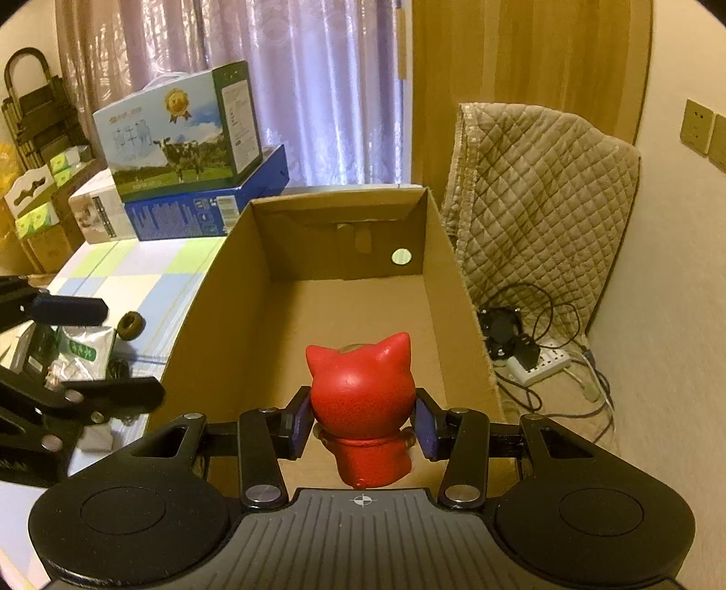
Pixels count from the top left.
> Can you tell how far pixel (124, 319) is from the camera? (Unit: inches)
~16.1 in.
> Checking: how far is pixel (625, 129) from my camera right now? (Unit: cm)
~47.5 cm.
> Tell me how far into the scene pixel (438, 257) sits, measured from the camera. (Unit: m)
~0.337 m.
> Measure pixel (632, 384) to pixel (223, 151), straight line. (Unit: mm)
~887 mm.
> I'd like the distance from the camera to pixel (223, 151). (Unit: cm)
~44.6 cm.
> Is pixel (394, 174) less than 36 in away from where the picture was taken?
No.
